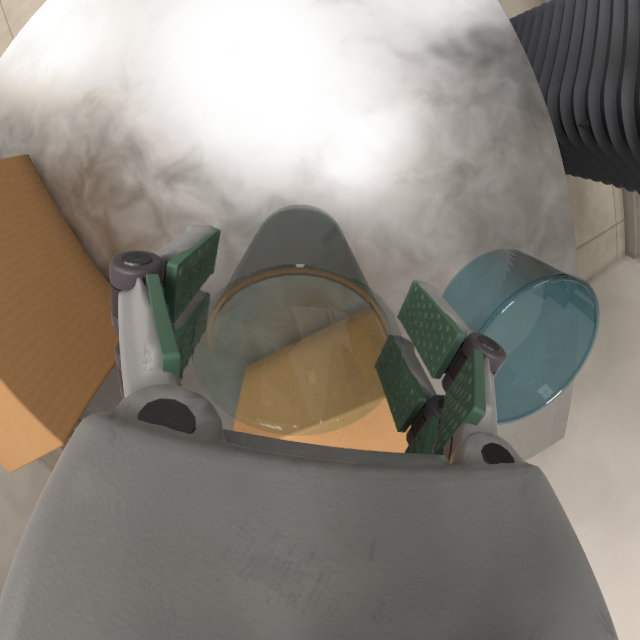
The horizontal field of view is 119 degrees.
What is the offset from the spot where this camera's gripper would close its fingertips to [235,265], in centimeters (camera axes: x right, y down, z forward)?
(-9.5, -6.4, 22.7)

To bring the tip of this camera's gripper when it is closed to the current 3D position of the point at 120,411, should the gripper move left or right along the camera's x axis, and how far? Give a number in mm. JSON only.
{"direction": "left", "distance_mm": 21}

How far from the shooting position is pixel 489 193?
322mm

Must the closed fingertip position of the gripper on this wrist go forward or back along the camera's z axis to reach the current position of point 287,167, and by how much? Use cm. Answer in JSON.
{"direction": "forward", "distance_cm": 17.4}

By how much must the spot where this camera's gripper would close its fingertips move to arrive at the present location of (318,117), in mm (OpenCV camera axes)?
(4, -212, 148)

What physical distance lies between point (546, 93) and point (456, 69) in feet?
1.167

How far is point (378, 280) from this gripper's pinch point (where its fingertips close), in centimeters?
26.3

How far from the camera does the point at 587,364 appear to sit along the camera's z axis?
3.352ft

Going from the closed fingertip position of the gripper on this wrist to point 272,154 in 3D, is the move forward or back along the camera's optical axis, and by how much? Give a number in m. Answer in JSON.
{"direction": "forward", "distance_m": 0.165}

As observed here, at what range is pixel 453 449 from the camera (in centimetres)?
6.0

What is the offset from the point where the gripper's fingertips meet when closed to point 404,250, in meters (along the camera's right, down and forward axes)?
(0.108, -0.083, 0.228)

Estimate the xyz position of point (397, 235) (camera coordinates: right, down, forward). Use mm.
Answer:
(92, -100, 348)

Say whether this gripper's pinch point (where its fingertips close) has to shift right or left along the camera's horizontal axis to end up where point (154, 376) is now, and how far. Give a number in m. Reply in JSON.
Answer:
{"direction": "left", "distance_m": 0.023}

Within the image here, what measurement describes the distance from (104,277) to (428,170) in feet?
1.421

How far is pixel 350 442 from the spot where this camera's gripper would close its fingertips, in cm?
20.2

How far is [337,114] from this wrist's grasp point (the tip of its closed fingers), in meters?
0.262

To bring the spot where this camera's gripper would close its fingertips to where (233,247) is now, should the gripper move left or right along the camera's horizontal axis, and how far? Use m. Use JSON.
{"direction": "left", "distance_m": 0.096}

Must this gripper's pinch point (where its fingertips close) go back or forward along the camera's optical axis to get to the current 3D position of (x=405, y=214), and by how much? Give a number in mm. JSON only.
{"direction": "forward", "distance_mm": 206}

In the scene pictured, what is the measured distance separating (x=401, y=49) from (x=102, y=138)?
1.177 feet

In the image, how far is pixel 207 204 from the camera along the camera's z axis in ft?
1.038
